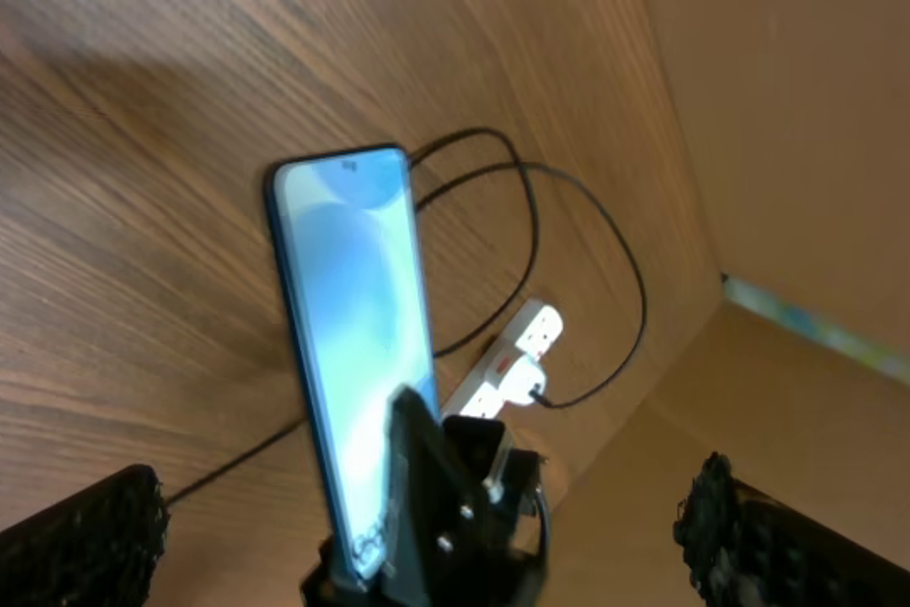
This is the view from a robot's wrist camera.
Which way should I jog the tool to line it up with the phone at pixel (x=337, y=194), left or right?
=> left
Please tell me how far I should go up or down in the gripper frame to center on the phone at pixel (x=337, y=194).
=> up: 1.1 inches
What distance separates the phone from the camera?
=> 6.7 inches
